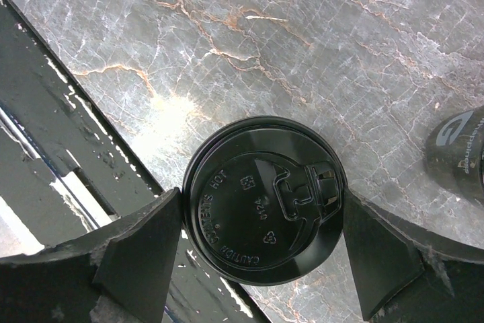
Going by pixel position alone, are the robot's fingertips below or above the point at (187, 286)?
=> above
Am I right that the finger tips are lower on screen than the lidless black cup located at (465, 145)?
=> yes
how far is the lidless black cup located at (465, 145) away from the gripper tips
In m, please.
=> 0.122 m
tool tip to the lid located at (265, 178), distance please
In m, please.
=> 0.010 m
